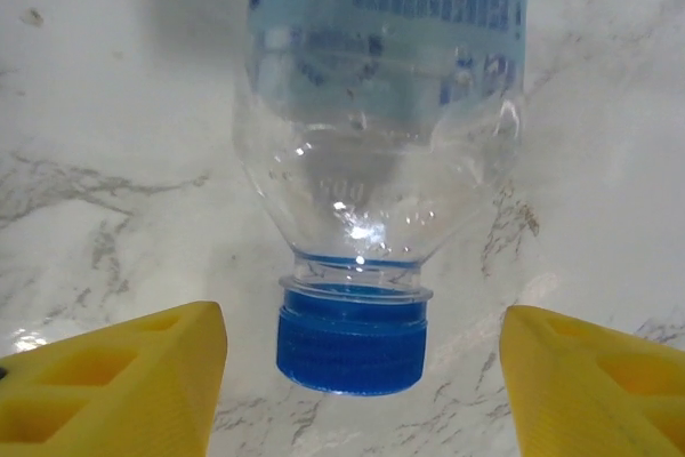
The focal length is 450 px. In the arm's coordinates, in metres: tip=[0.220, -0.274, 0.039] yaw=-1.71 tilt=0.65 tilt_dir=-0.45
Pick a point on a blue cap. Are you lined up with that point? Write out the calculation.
Blue cap: pixel (339, 346)
Where the gripper would land if lowered vertically: (363, 327)
Gap right in the picture ≈ -0.006 m
Gap up in the picture ≈ -0.002 m
Picture right, in the arm's axes = (cos(yaw), sin(yaw)) = (cos(-1.71), sin(-1.71)) = (-0.139, -0.990)
Picture up, in the arm's axes = (-sin(yaw), cos(yaw)) = (0.990, -0.139)
Move = gap right × picture right + gap up × picture up = -0.006 × (-0.139, -0.990) + (-0.002) × (0.990, -0.139) = (-0.001, 0.006) m
Goal = tip + move = (0.220, -0.274) + (-0.001, 0.006) = (0.219, -0.268) m
Distance to move = √((-0.001)² + 0.006²) = 0.006 m
Lined up (within 0.02 m)? 0.006 < 0.02, so yes
